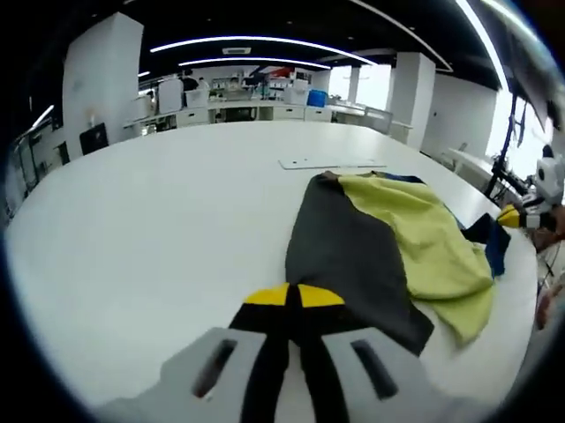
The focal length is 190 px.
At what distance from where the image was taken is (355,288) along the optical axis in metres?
0.14

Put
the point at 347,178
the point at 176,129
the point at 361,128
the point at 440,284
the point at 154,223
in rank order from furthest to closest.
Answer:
the point at 361,128 → the point at 176,129 → the point at 347,178 → the point at 154,223 → the point at 440,284

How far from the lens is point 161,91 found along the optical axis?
140.4cm

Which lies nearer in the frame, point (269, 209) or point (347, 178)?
point (269, 209)

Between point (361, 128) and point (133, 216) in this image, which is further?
point (361, 128)

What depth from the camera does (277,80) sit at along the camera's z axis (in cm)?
518.2

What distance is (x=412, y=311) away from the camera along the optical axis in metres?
0.12

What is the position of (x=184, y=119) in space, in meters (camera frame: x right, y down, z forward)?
(-1.206, -0.990, 1.686)

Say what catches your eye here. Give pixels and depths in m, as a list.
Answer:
- three-coloured garment [380, 238]: 0.196 m
- white round table [159, 229]: 0.204 m
- thin flat pale strip [333, 163]: 0.426 m

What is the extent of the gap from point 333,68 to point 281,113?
19.317ft

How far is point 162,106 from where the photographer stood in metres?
1.52

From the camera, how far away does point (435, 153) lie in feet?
12.03

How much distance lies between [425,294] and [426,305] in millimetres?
16

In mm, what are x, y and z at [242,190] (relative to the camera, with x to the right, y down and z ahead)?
(-79, -26, 297)

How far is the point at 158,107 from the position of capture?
156.5 centimetres

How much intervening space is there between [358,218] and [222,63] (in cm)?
719.7

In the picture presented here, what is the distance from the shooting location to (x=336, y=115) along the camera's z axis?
303.4 cm

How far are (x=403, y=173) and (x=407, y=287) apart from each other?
398 millimetres
